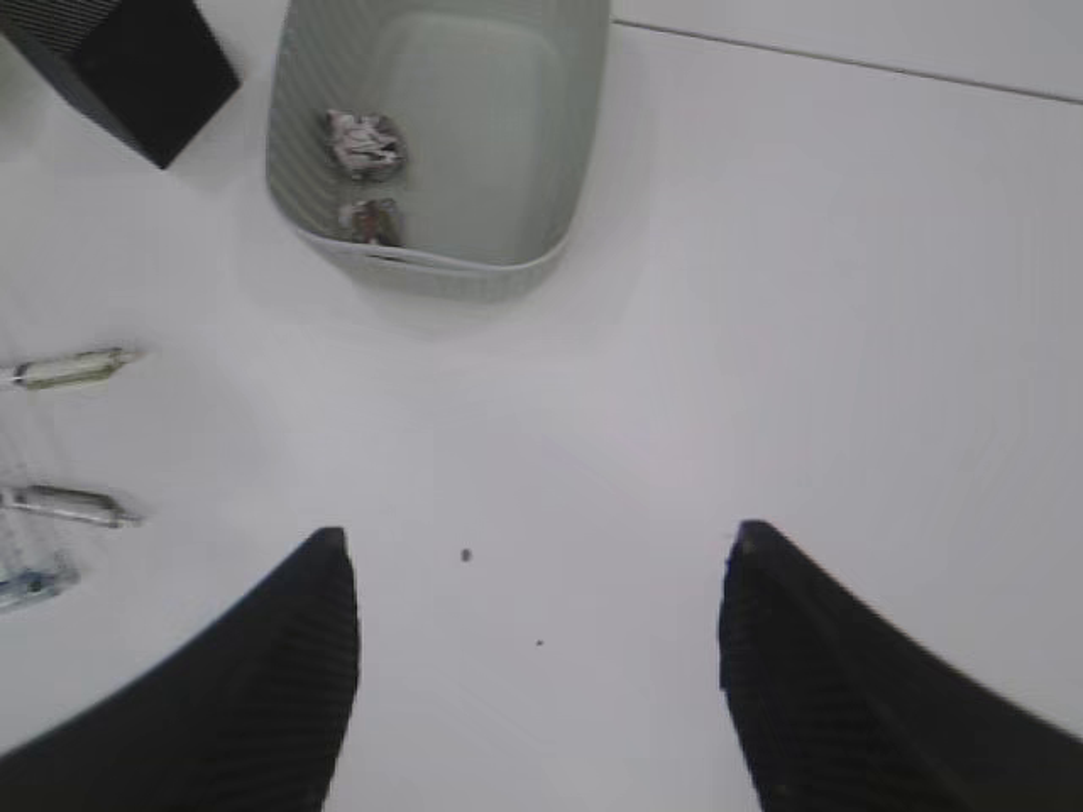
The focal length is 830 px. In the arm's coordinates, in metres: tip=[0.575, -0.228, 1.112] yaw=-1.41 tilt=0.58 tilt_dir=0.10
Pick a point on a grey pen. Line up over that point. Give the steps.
Grey pen: at (54, 503)
Spot straight below the gripper: (500, 513)
Error right in the image ≈ -0.229 m
Error up in the image ≈ 0.007 m
Image right, in the arm's axes = (cos(yaw), sin(yaw)) = (cos(-1.41), sin(-1.41)) = (0.160, -0.987)
Image up, in the arm's axes = (-sin(yaw), cos(yaw)) = (0.987, 0.160)
Move = error right × image right + error up × image up = -0.229 × (0.160, -0.987) + 0.007 × (0.987, 0.160) = (-0.030, 0.227) m
Target = tip + move = (0.575, -0.228) + (-0.030, 0.227) = (0.545, -0.001) m
Distance to move = √((-0.030)² + 0.227²) = 0.229 m
Lined up to begin with (within 0.02 m)? 0.229 ≥ 0.02, so no
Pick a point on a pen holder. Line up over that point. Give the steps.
Pen holder: at (141, 66)
Spot straight below the gripper: (500, 513)
Error right in the image ≈ -0.181 m
Error up in the image ≈ 0.224 m
Image right, in the arm's axes = (cos(yaw), sin(yaw)) = (cos(-1.41), sin(-1.41)) = (0.160, -0.987)
Image up, in the arm's axes = (-sin(yaw), cos(yaw)) = (0.987, 0.160)
Move = error right × image right + error up × image up = -0.181 × (0.160, -0.987) + 0.224 × (0.987, 0.160) = (0.192, 0.214) m
Target = tip + move = (0.575, -0.228) + (0.192, 0.214) = (0.767, -0.014) m
Distance to move = √(0.192² + 0.214²) = 0.288 m
Lined up to begin with (within 0.02 m)? 0.288 ≥ 0.02, so no
